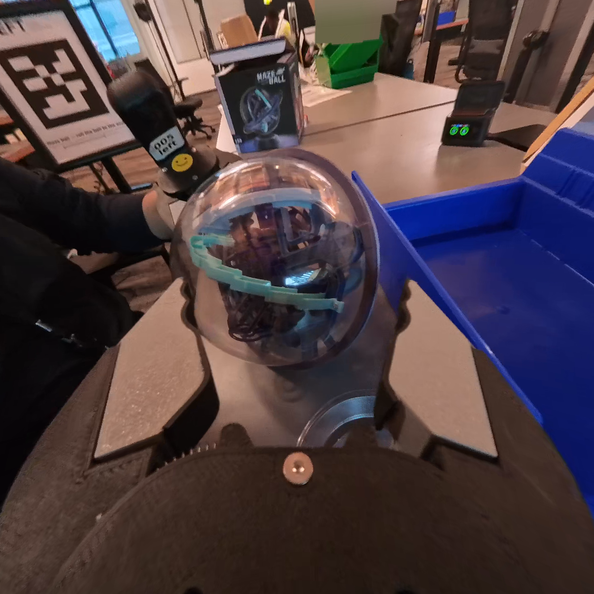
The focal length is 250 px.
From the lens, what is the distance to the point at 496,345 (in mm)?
213

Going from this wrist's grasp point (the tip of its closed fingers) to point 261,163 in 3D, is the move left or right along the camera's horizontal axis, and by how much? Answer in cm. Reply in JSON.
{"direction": "left", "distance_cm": 2.2}

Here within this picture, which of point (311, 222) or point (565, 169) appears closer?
point (311, 222)

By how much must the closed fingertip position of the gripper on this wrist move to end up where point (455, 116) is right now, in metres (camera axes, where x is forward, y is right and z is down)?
(0.323, 0.303, -0.330)

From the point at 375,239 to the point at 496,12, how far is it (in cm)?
306.0

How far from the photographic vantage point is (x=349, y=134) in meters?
0.646

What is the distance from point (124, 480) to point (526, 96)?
3.562 feet

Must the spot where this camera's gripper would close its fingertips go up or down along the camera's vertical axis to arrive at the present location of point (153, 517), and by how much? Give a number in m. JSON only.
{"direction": "down", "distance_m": 0.052}

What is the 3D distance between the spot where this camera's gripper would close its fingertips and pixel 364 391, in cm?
11.9

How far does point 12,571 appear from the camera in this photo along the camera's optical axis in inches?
1.59

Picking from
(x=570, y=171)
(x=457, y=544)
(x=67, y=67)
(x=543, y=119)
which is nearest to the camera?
(x=457, y=544)

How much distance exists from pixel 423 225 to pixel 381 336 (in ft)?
0.542

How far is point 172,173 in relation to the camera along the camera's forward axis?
0.283m

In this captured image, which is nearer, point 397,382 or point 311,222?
point 397,382

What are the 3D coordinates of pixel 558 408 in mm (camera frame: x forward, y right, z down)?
(175, 184, 78)

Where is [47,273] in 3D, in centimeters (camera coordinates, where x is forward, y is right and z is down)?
(30.5, -30.5, -2.9)

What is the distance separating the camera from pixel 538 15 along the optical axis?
0.613 meters

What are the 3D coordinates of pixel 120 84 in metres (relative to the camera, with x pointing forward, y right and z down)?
(0.207, -0.147, -0.176)

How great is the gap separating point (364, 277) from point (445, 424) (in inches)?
3.63

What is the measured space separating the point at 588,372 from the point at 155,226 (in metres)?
0.523

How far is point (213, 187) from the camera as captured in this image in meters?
0.154

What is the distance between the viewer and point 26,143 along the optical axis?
1491mm

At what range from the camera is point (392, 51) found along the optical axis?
1.774 m

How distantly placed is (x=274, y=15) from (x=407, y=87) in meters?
5.403

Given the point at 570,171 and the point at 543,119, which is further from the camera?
the point at 543,119

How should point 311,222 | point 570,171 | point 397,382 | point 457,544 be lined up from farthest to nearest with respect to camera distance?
point 570,171 → point 311,222 → point 397,382 → point 457,544

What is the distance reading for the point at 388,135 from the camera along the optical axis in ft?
1.975
